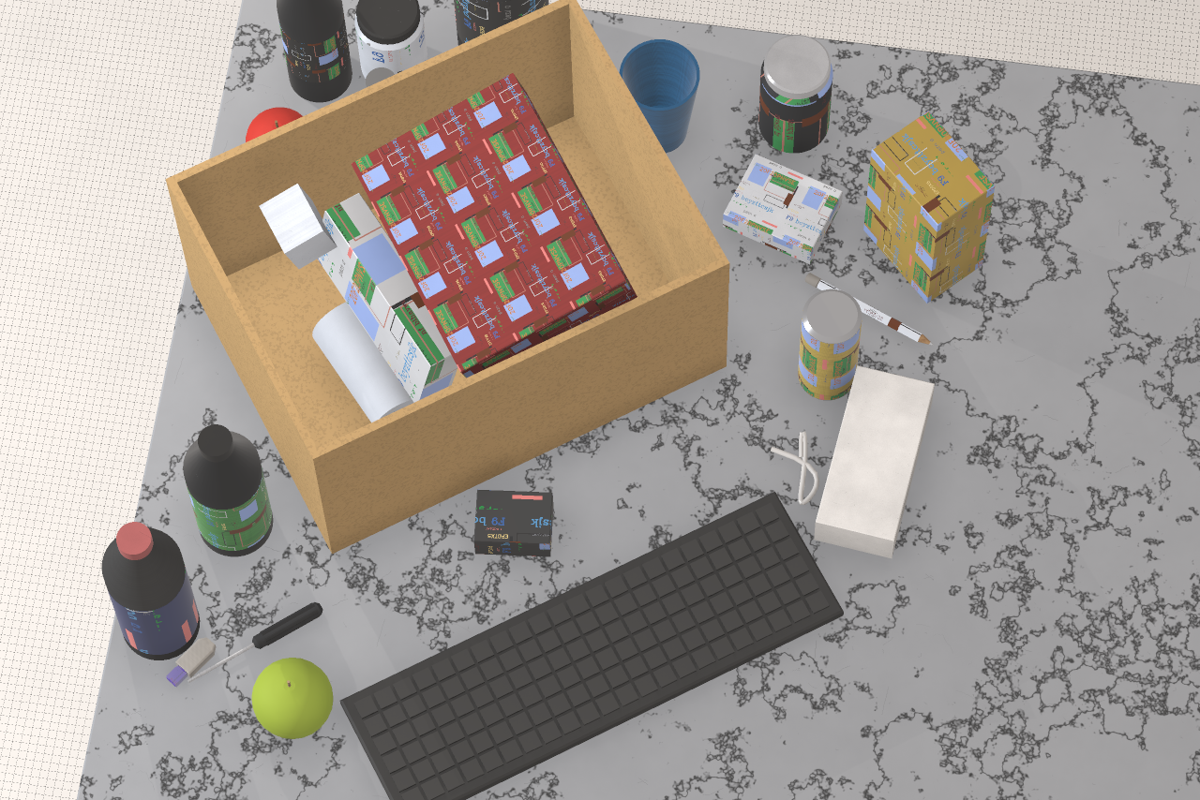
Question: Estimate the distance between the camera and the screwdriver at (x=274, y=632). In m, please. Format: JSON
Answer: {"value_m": 3.7}

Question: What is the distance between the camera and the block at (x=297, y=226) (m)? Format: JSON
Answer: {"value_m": 3.7}

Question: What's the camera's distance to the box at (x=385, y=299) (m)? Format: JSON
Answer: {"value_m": 3.7}

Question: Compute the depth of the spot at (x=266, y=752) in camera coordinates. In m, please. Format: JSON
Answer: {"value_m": 3.7}

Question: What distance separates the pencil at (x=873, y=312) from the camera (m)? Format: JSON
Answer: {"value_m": 3.8}

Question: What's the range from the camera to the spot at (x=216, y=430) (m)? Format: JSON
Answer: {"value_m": 3.6}

